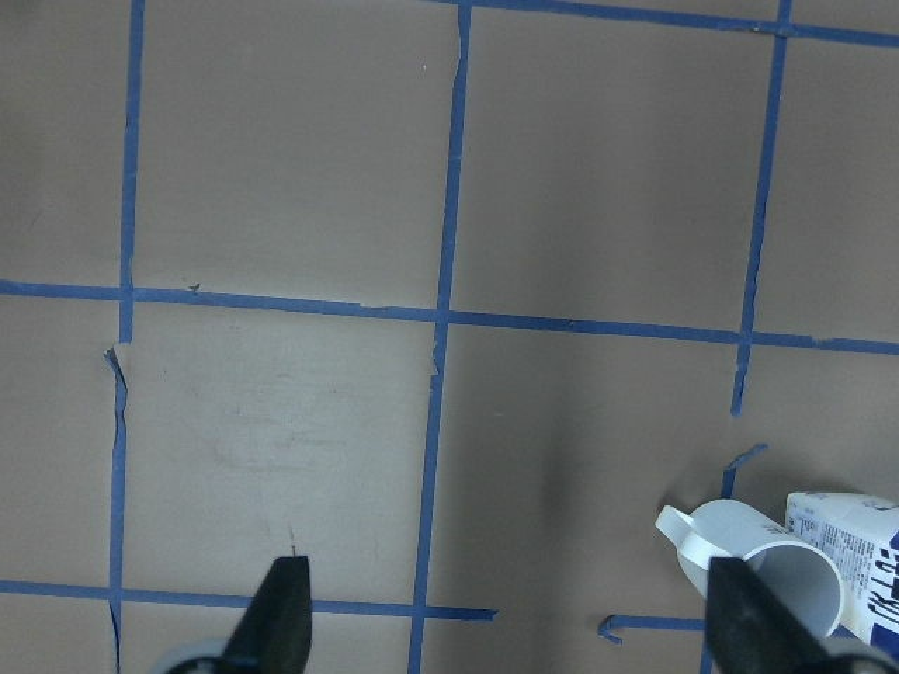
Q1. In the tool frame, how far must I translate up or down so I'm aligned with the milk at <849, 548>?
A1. down: 0.121 m

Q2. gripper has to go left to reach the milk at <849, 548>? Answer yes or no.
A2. no

